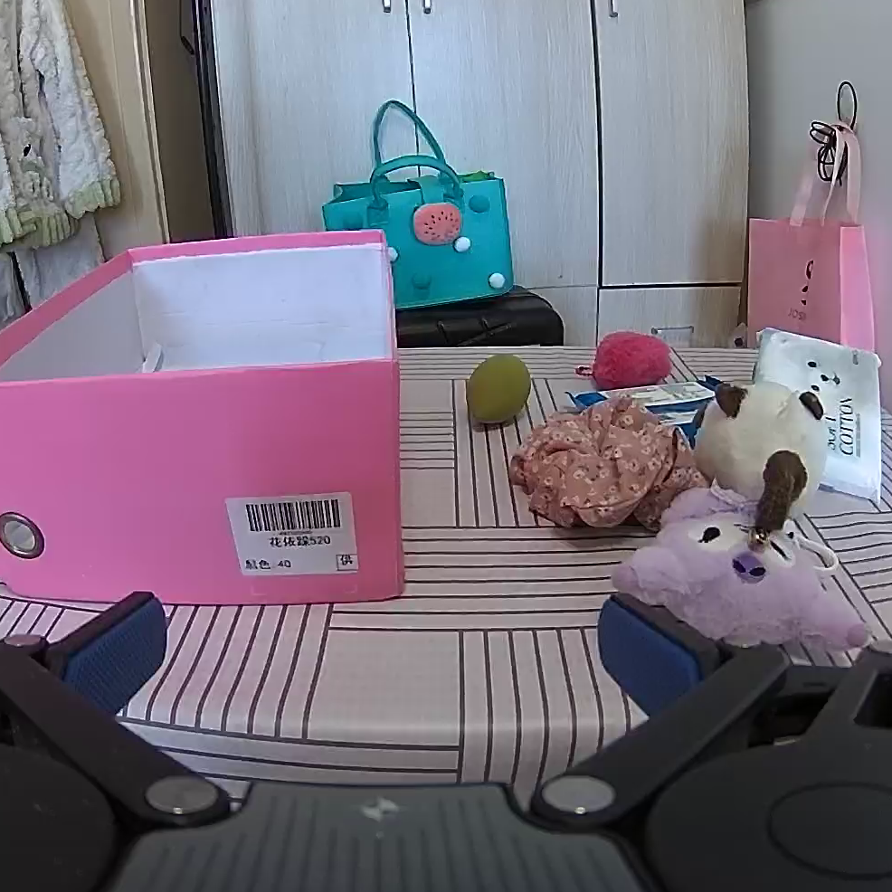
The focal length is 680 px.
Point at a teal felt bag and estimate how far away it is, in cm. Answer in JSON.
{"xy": [444, 221], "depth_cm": 103.4}
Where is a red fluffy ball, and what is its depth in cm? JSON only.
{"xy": [631, 359], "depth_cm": 45.7}
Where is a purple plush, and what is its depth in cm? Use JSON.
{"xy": [731, 593], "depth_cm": 23.0}
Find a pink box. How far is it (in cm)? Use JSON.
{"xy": [183, 429], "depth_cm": 24.7}
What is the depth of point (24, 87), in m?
0.980
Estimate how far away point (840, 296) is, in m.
0.833
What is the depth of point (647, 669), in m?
0.110
